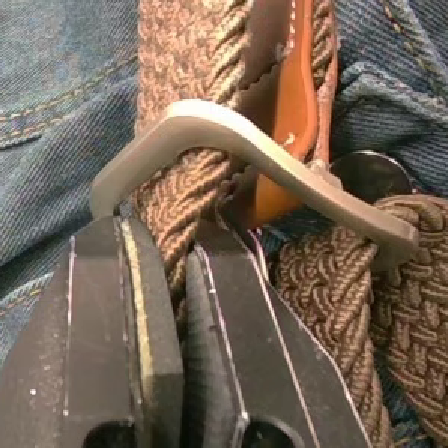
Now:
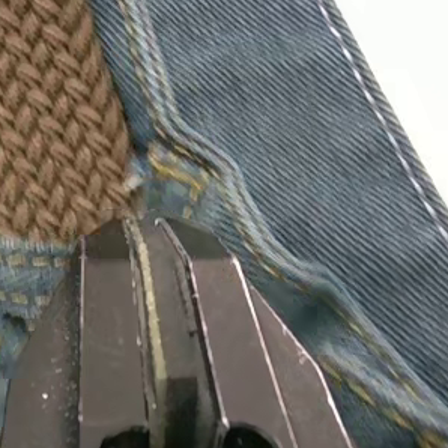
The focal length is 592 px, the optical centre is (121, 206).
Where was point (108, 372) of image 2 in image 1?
moved
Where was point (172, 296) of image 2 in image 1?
moved
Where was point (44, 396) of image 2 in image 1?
on the gripper
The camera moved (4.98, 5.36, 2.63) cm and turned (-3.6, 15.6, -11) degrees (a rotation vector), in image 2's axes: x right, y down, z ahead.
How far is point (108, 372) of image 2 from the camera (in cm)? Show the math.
Match in image 1: it moved, so can't triangulate
Depth: about 6.0 cm
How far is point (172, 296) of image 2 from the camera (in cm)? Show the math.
Match in image 1: it moved, so can't triangulate
Depth: about 6.9 cm
